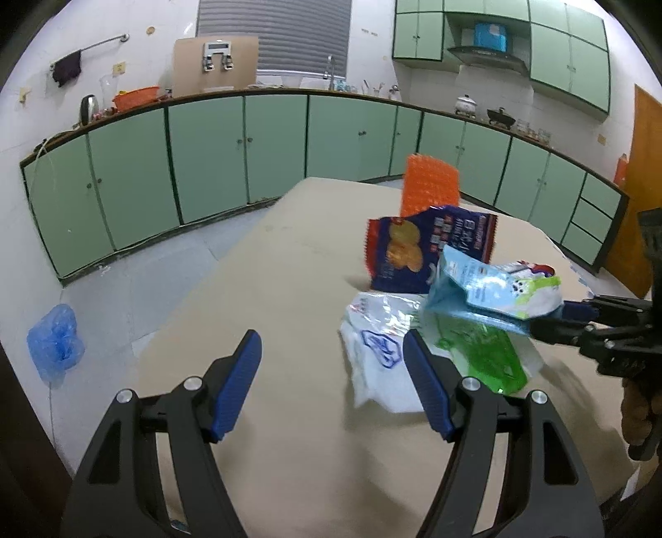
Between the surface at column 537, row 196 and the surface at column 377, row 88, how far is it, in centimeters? 193.7 cm
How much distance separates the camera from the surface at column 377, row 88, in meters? 2.200 m
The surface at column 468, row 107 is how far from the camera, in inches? 73.7 in
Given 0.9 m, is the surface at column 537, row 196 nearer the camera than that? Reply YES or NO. NO
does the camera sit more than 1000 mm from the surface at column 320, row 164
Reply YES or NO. YES
